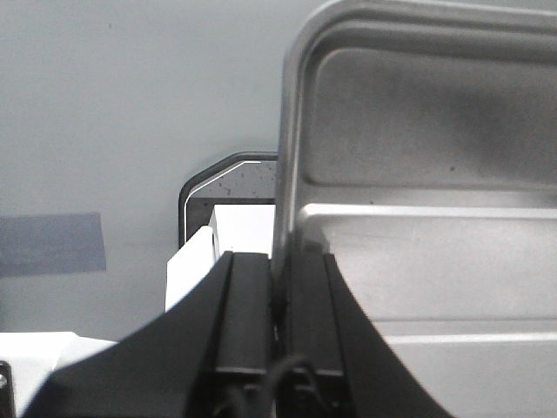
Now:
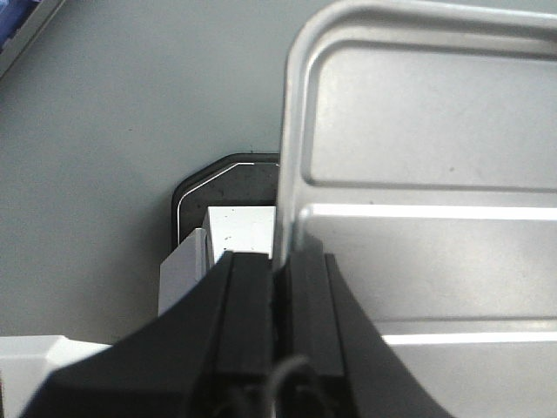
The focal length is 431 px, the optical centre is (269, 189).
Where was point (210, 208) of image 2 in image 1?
[216, 207]
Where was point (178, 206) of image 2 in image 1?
[185, 205]
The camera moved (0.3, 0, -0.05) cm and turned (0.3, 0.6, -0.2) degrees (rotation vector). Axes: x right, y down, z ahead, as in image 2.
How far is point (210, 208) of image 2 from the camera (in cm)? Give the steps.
In image 1: (216, 207)
Lens distortion: small
Corrected for the turn = (216, 207) rotated by (-0.3, -0.6, 0.2) degrees = (211, 209)
Disparity in x = 211 - 210 = 1 px, too small to triangulate
Depth: about 85.0 cm
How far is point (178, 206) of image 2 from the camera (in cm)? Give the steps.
In image 1: (185, 205)
Lens distortion: small
Corrected for the turn = (185, 205) rotated by (-0.3, -0.6, 0.2) degrees = (180, 207)
Disparity in x = 180 - 178 = 2 px, too small to triangulate
Depth: about 85.6 cm
